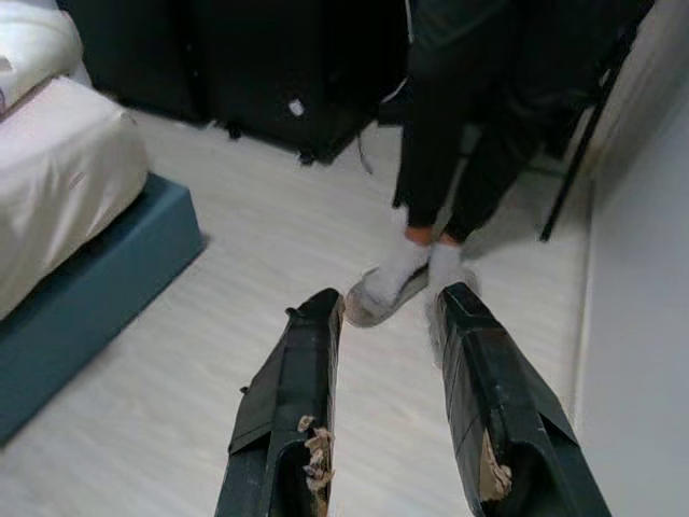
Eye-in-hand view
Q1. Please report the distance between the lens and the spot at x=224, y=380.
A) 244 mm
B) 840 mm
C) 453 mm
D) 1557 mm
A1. B) 840 mm

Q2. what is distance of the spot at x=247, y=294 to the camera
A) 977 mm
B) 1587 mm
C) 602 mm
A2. A) 977 mm

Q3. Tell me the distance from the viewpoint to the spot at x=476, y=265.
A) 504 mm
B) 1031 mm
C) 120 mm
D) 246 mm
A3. B) 1031 mm

